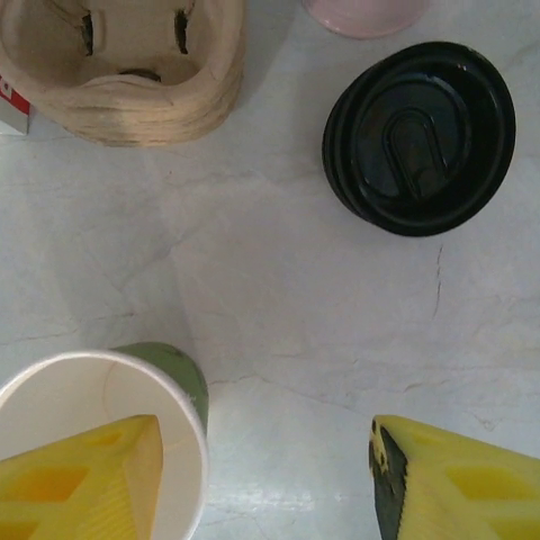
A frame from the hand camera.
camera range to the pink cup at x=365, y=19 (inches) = 10
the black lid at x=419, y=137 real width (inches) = 4
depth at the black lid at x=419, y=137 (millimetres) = 225
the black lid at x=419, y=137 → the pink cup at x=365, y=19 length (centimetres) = 9
